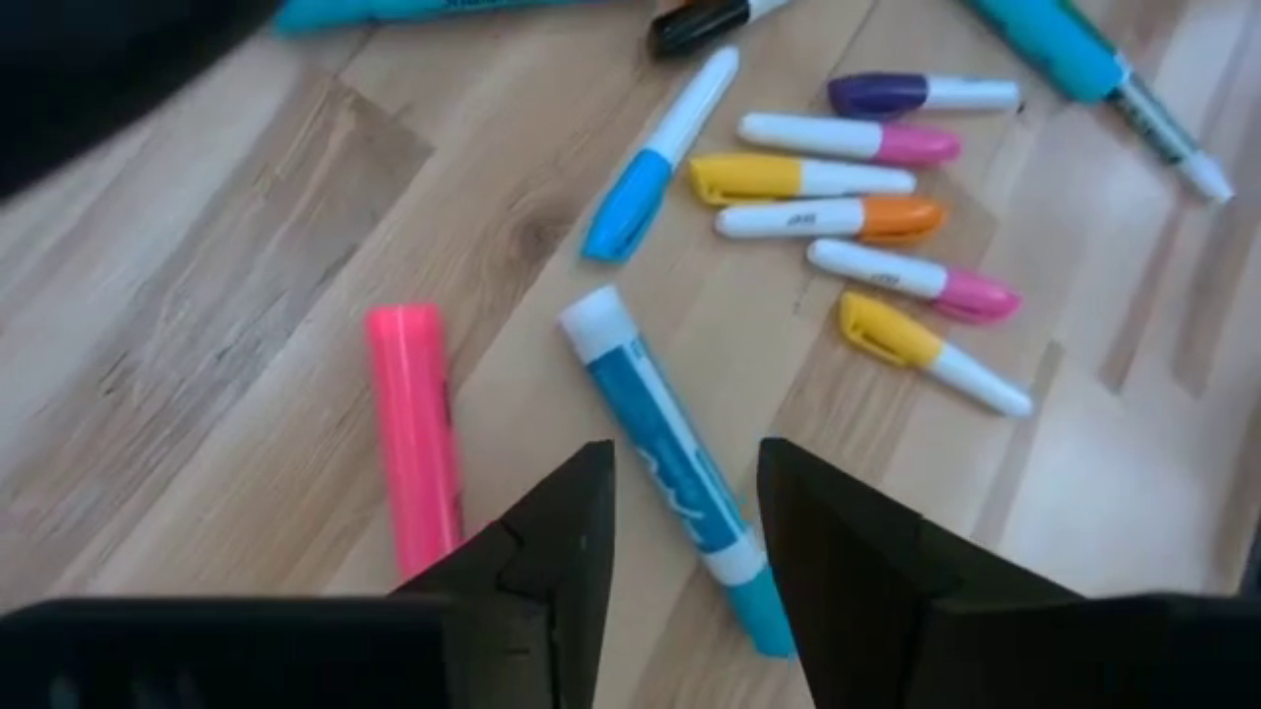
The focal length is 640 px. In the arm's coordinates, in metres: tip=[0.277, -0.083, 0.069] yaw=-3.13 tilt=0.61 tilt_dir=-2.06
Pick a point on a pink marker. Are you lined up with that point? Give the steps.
Pink marker: at (410, 422)
Going straight down, the gripper lands at: (581, 472)
Gap right in the image ≈ -0.048 m
Gap up in the image ≈ 0.012 m
Image right, in the arm's axes = (cos(yaw), sin(yaw)) = (cos(-3.13), sin(-3.13)) = (-1.000, -0.012)
Image up, in the arm's axes = (-sin(yaw), cos(yaw)) = (0.012, -1.000)
Move = gap right × image right + gap up × image up = -0.048 × (-1.000, -0.012) + 0.012 × (0.012, -1.000) = (0.048, -0.011) m
Target = tip + move = (0.277, -0.083) + (0.048, -0.011) = (0.325, -0.094) m
Distance to move = √(0.048² + (-0.011)²) = 0.049 m
Lined up (within 0.02 m)? 0.049 ≥ 0.02, so no
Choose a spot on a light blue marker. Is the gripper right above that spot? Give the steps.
Light blue marker: at (670, 473)
Going straight down, the gripper lands at: (581, 472)
Gap right in the image ≈ 0.023 m
Gap up in the image ≈ 0.000 m
Image right, in the arm's axes = (cos(yaw), sin(yaw)) = (cos(-3.13), sin(-3.13)) = (-1.000, -0.012)
Image up, in the arm's axes = (-sin(yaw), cos(yaw)) = (0.012, -1.000)
Move = gap right × image right + gap up × image up = 0.023 × (-1.000, -0.012) + 0.000 × (0.012, -1.000) = (-0.023, 0.000) m
Target = tip + move = (0.277, -0.083) + (-0.023, 0.000) = (0.254, -0.083) m
Distance to move = √((-0.023)² + 0.000²) = 0.023 m
Lined up (within 0.02 m)? 0.023 ≥ 0.02, so no
